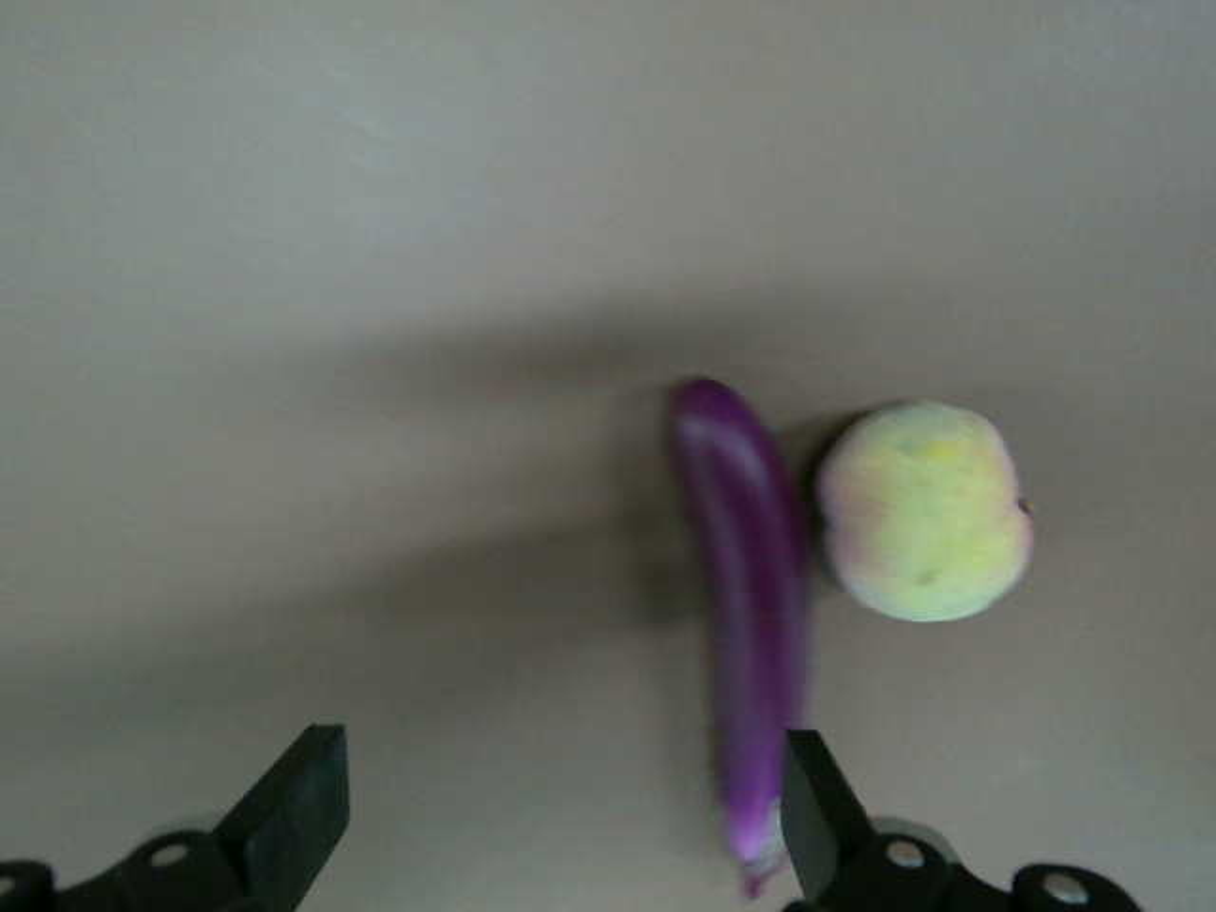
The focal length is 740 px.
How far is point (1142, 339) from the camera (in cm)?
31.5
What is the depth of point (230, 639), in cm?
28.4
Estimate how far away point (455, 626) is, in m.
0.299
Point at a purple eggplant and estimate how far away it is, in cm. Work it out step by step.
Location: (741, 498)
Edges: (713, 640), (807, 626)
Span in the image = √((807 − 713)² + (640 − 626)²) = 95 px
Real span ≈ 3.7 cm
Depth = focal length × real span ÷ span in the image = 740 × 3.7 ÷ 95 = 28.8 cm
